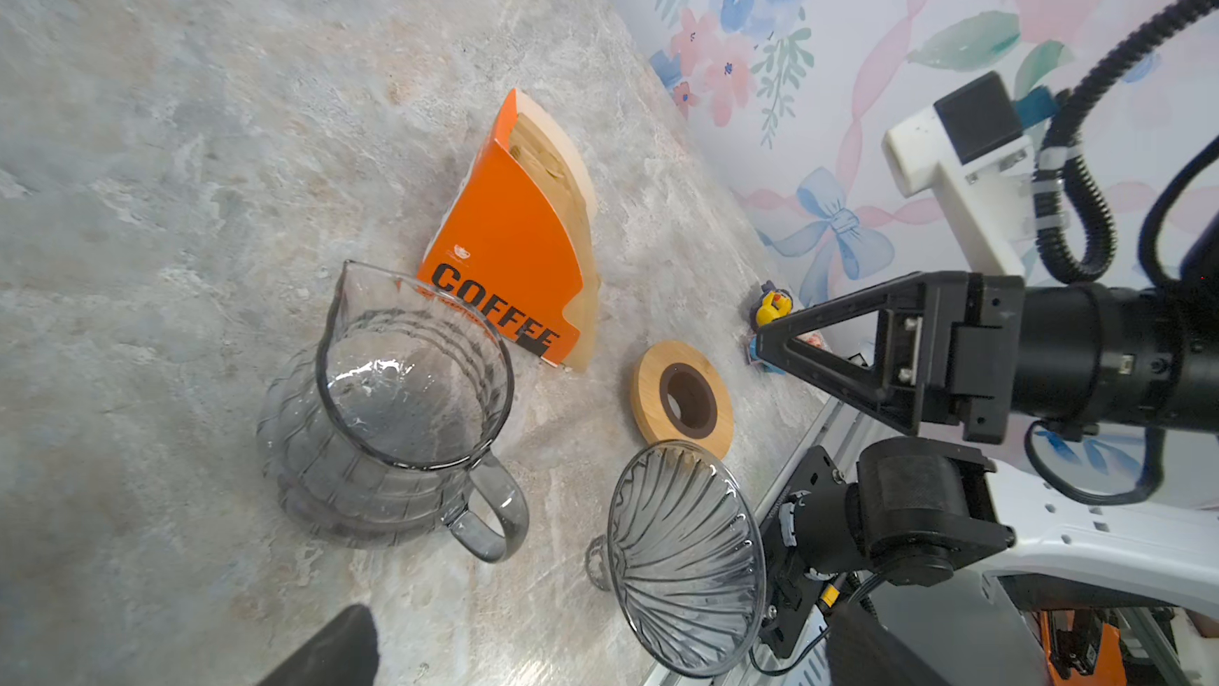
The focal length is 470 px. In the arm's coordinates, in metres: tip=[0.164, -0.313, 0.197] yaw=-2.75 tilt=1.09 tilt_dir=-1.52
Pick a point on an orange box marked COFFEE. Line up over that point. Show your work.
Orange box marked COFFEE: at (507, 248)
Where the gripper would land: (393, 645)
Offset right in the image ≈ 0.008 m
Offset up in the image ≈ 0.188 m
Image right, in the arm's axes = (cos(yaw), sin(yaw)) = (cos(-2.75), sin(-2.75)) = (-0.924, -0.382)
Image up, in the arm's axes = (-sin(yaw), cos(yaw)) = (0.382, -0.924)
Move = offset right · image right + offset up · image up = 0.008 · (-0.924, -0.382) + 0.188 · (0.382, -0.924) = (0.064, -0.177) m
Target = tip + move = (0.164, -0.313) + (0.064, -0.177) = (0.228, -0.490) m
Length of the move = √(0.064² + (-0.177)²) = 0.188 m
Lined up already (within 0.02 m)? 0.188 ≥ 0.02, so no
